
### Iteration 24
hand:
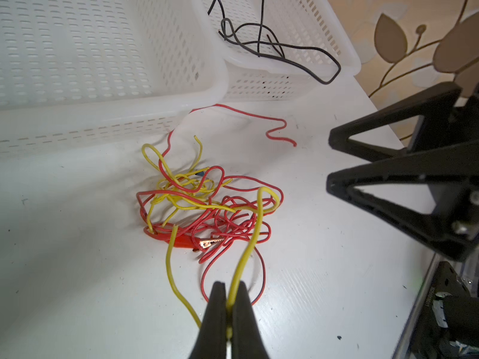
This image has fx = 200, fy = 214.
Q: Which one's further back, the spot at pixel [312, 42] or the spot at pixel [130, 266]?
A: the spot at pixel [312, 42]
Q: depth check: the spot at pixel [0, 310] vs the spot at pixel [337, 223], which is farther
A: the spot at pixel [337, 223]
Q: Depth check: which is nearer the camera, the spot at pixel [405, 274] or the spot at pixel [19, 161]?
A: the spot at pixel [19, 161]

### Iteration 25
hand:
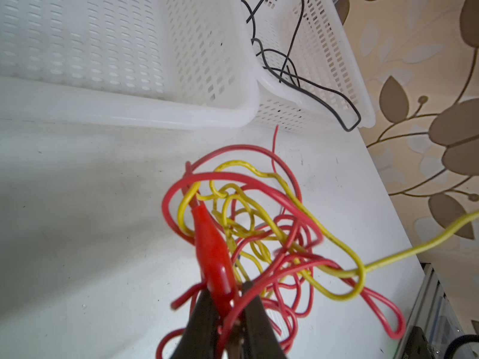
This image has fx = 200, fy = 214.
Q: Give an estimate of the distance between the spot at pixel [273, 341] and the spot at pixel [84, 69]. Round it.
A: around 26 centimeters
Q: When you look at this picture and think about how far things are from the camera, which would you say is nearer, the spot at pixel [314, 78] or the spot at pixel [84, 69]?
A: the spot at pixel [84, 69]
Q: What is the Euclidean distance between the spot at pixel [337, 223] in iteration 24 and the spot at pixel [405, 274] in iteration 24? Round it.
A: around 15 centimeters

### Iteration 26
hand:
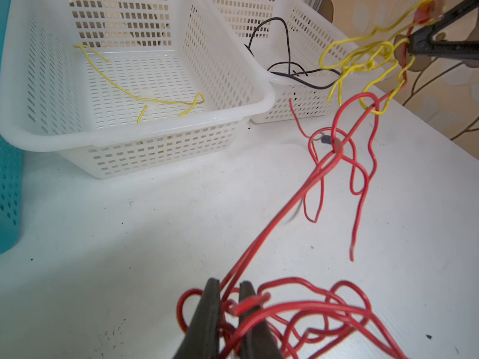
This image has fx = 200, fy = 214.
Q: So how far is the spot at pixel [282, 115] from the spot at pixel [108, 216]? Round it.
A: around 30 centimeters
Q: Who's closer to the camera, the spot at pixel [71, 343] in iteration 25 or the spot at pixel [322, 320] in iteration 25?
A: the spot at pixel [71, 343] in iteration 25

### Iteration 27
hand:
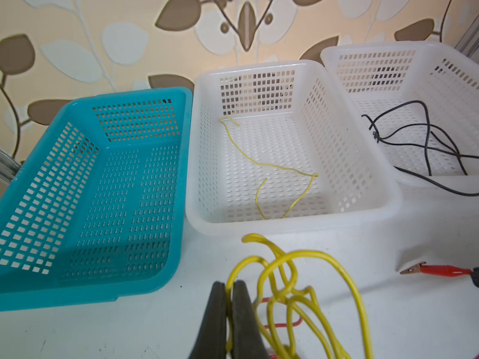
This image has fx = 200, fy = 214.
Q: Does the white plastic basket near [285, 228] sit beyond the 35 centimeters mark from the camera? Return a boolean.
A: false
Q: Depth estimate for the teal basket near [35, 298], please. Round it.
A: around 19 centimeters
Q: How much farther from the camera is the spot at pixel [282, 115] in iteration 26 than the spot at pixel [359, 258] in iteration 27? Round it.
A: 5 centimeters

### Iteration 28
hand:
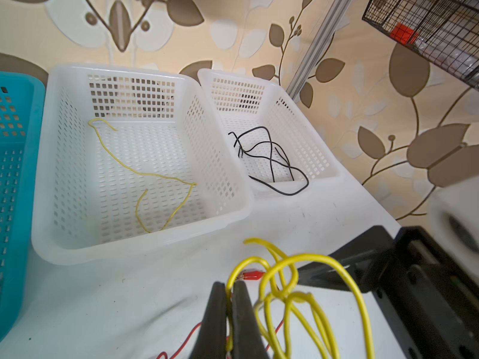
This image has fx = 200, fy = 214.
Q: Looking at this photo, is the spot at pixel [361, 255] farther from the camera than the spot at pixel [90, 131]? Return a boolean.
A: false
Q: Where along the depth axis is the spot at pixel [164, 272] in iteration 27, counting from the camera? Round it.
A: around 20 centimeters
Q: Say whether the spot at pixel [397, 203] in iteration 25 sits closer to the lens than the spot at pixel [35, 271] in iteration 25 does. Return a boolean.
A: false
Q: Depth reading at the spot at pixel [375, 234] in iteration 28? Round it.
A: around 16 centimeters
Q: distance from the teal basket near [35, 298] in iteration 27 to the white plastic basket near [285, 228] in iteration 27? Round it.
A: around 27 centimeters
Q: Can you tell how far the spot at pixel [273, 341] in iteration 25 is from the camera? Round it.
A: around 6 centimeters
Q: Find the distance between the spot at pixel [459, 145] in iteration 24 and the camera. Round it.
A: around 10 centimeters
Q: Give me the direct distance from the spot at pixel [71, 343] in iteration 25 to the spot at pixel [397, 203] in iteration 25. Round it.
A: around 70 centimeters
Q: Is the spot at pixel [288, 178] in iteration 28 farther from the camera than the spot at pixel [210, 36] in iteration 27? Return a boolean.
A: true
